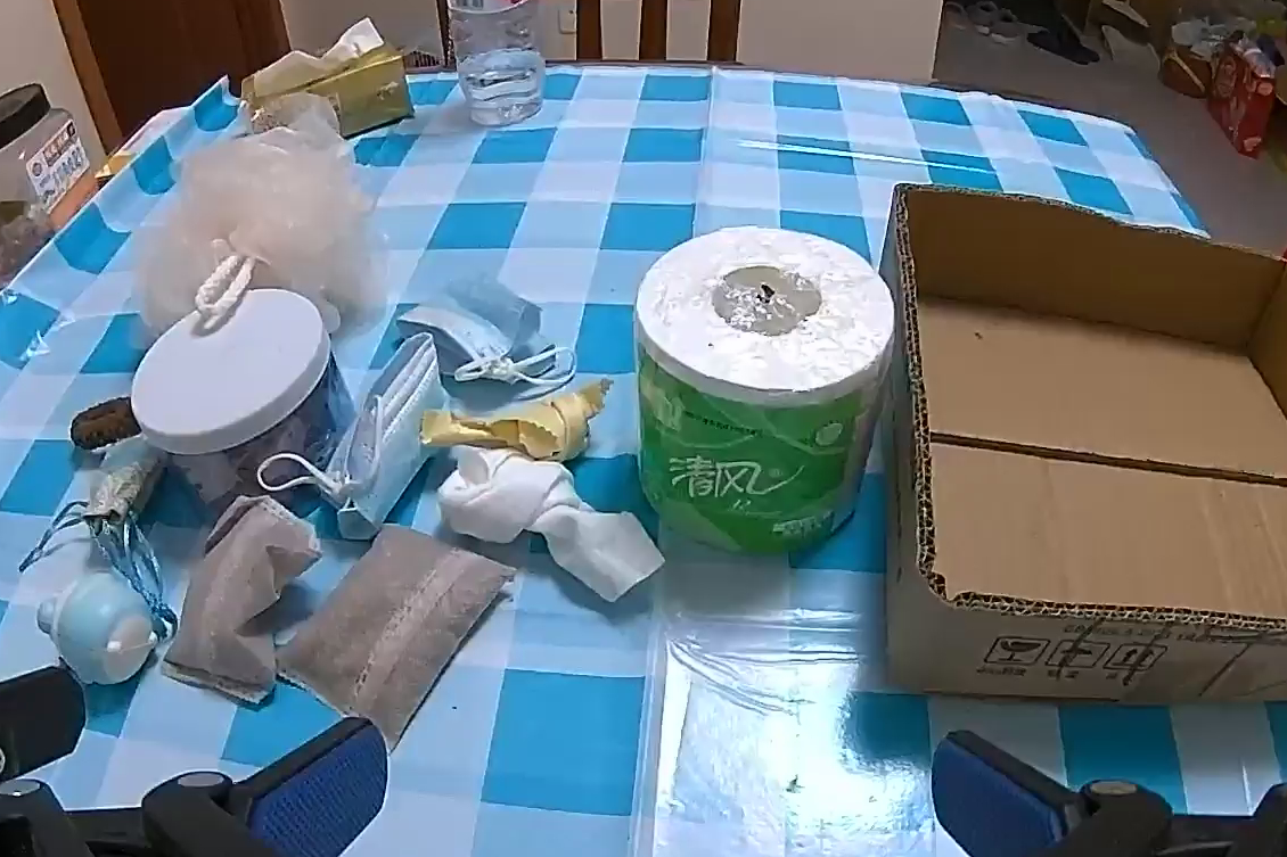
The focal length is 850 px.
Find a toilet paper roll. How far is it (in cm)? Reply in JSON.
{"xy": [763, 332], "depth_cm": 29.9}
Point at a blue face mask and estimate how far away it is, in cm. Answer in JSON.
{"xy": [485, 332], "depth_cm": 40.9}
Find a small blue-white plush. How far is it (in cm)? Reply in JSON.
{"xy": [99, 626], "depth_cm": 29.5}
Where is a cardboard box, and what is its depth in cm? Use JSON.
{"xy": [1144, 481], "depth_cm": 36.7}
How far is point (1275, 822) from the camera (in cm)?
6.9
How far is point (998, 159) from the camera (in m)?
0.584
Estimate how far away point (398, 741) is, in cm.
31.0
